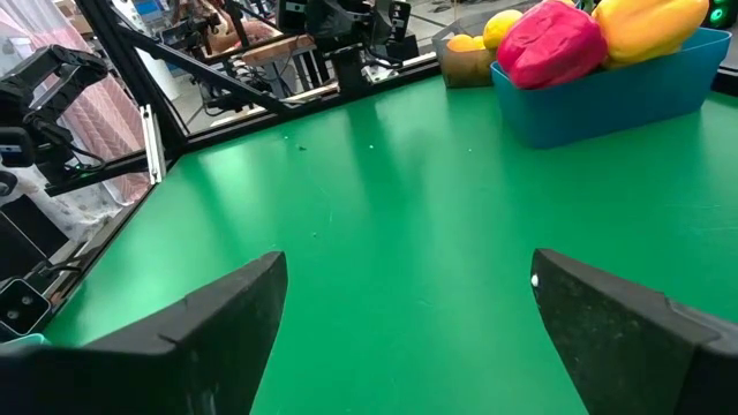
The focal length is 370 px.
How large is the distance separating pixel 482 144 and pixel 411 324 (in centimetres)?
27.7

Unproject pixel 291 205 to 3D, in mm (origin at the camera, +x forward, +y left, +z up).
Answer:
(477, 98, 0)

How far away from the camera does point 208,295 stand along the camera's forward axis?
0.08 metres

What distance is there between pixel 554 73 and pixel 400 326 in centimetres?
27.8

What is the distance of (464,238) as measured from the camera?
1.087ft

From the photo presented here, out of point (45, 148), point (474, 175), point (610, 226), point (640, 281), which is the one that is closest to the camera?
point (640, 281)

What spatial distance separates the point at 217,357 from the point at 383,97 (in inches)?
28.32

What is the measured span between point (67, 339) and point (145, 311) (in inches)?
3.43

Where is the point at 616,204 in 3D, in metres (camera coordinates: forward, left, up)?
(0.311, -0.208, 0.001)

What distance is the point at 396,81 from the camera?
0.75 meters

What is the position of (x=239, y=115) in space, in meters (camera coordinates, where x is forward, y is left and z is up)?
(0.850, 0.293, 0.204)

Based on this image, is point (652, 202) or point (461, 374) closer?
point (461, 374)

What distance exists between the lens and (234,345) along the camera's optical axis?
0.08 metres

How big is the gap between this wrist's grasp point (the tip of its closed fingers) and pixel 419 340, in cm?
16.7

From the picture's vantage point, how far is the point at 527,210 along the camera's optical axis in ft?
1.11

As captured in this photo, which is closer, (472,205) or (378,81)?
(472,205)

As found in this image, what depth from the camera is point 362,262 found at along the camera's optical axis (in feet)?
1.13

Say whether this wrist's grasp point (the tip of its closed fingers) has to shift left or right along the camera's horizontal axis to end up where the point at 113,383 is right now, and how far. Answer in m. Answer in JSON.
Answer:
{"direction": "left", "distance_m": 0.042}

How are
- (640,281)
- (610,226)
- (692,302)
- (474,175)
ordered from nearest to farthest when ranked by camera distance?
(692,302) → (640,281) → (610,226) → (474,175)

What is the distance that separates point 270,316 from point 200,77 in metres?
0.74

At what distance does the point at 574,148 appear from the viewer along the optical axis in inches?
15.66

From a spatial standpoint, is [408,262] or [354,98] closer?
[408,262]

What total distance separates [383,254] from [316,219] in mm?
117

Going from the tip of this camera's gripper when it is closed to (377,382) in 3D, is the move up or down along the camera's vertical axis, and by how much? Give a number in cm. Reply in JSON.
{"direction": "down", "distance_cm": 9.5}

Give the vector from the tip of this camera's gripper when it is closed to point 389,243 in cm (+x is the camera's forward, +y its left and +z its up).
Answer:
(24.6, -0.9, -1.8)

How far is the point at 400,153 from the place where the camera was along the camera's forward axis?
1.669 ft

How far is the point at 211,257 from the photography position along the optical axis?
43.0cm
